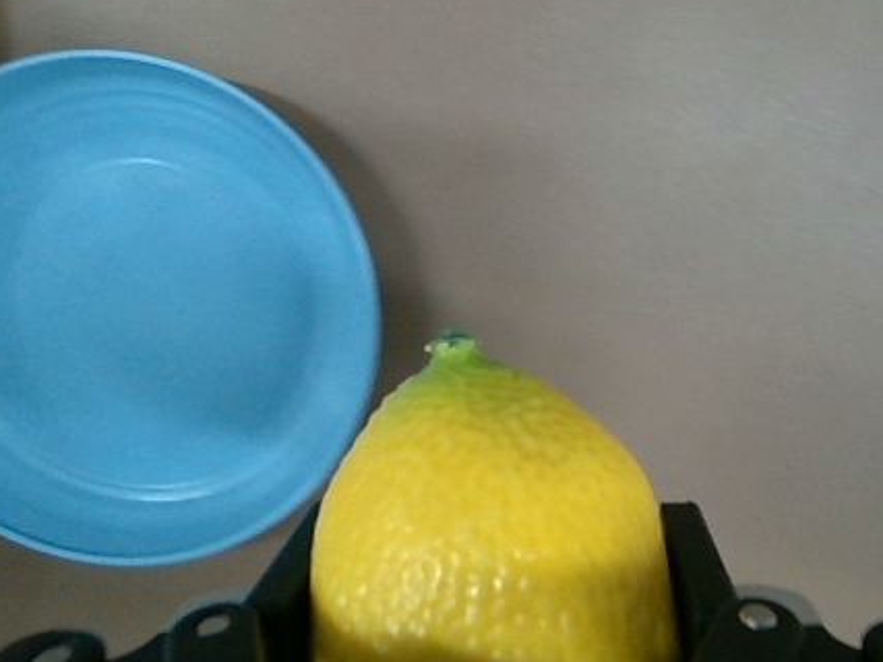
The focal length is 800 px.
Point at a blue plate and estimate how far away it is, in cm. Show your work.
Pixel: (137, 303)
Edges: (136, 54), (136, 563)
Size in the image = 563 - 54 = 509 px
Actual size ≈ 19.2 cm
Depth = focal length * actual size / size in the image = 800 * 19.2 / 509 = 30.2 cm
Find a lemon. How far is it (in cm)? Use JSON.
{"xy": [493, 572], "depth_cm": 11.2}
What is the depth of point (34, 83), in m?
0.286
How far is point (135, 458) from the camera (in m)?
0.313
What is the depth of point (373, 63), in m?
0.308
